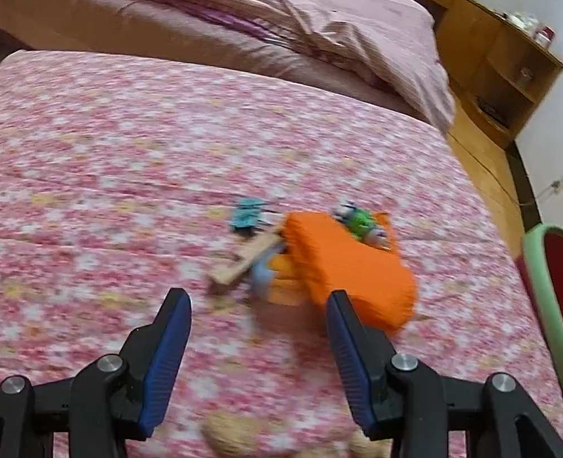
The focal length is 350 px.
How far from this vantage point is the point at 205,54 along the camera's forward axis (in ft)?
2.478

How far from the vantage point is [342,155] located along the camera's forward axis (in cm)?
31.9

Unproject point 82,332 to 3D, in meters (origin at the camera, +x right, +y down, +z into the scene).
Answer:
(-0.102, 0.055, 0.152)

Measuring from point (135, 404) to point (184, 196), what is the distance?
0.581ft

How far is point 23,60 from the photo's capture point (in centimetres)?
27.3

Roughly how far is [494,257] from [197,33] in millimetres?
795

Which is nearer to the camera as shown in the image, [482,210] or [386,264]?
[386,264]

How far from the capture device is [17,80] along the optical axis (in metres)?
0.251

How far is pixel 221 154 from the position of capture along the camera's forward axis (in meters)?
0.269

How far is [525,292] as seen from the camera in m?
0.281

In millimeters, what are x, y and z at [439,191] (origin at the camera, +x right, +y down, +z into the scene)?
(167, -38, 335)

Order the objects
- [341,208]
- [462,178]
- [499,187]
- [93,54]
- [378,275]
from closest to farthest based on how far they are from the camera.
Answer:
[378,275] < [341,208] < [93,54] < [462,178] < [499,187]

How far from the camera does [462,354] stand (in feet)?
0.705

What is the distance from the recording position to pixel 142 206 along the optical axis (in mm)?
214

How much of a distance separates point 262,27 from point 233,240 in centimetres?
71.3

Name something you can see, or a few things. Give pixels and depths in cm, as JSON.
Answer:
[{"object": "pink flowered bed cover", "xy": [71, 174], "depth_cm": 20.9}, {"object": "green wrapper", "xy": [360, 222], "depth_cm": 24.0}, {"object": "teal wrapper", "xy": [248, 215], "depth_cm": 22.7}, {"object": "orange bag", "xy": [349, 270], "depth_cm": 17.4}, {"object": "wooden stick", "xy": [248, 264], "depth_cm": 19.9}]

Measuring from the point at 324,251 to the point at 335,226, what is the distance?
31 millimetres

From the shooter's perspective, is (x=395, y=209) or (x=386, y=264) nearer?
(x=386, y=264)
